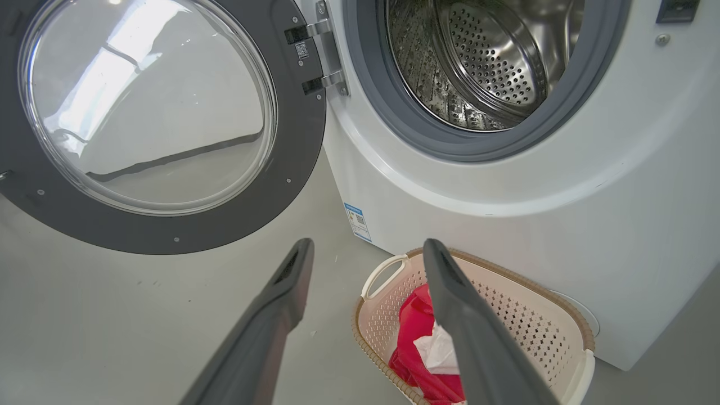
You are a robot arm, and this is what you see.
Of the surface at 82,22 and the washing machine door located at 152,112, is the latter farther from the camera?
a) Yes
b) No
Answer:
a
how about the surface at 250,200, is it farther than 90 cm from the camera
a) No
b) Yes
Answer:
a
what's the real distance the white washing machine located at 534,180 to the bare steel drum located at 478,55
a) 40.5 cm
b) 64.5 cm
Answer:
a
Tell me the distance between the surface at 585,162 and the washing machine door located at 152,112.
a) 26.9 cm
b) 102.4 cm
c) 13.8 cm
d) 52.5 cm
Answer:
d
